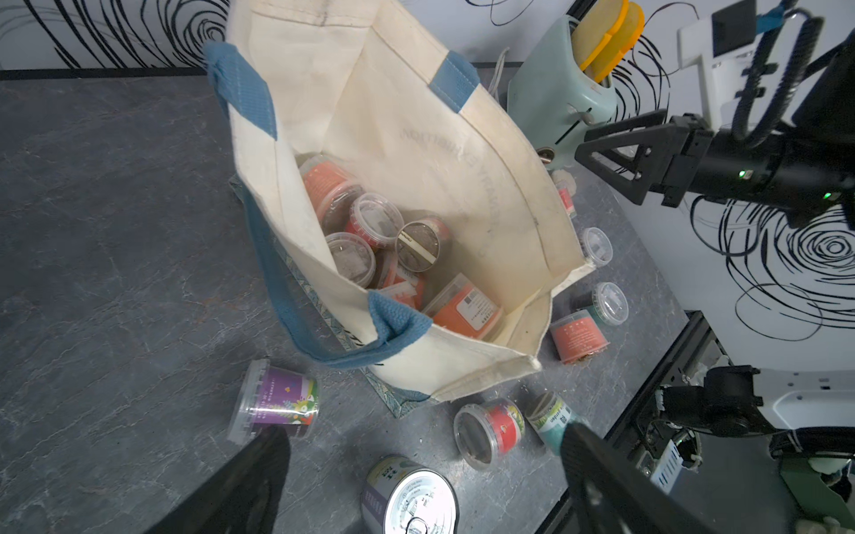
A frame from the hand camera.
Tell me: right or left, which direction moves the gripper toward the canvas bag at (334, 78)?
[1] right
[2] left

[2]

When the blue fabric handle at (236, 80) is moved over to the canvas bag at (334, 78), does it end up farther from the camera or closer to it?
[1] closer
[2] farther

[2]

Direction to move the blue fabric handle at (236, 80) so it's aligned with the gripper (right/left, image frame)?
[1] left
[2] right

[2]

